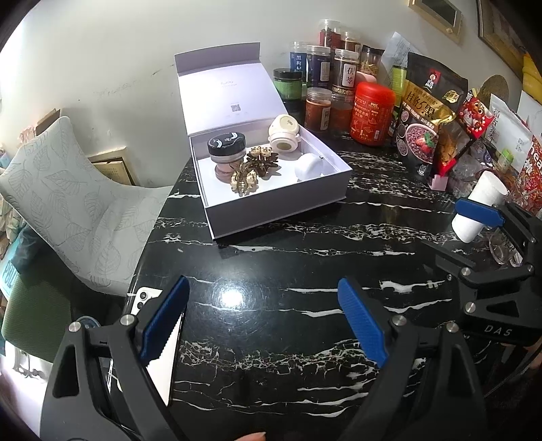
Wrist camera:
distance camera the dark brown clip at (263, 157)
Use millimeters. The camera is 363 millimeters from the dark brown clip at (263, 157).
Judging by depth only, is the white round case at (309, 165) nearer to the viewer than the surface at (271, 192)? No.
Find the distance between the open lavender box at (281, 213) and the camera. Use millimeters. It's 303 millimeters away.
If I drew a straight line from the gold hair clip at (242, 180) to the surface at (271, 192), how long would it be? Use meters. Estimated: 0.090 meters.
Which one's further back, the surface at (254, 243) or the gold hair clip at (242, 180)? The farther one is the gold hair clip at (242, 180).
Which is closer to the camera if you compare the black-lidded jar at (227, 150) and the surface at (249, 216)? The surface at (249, 216), I think.
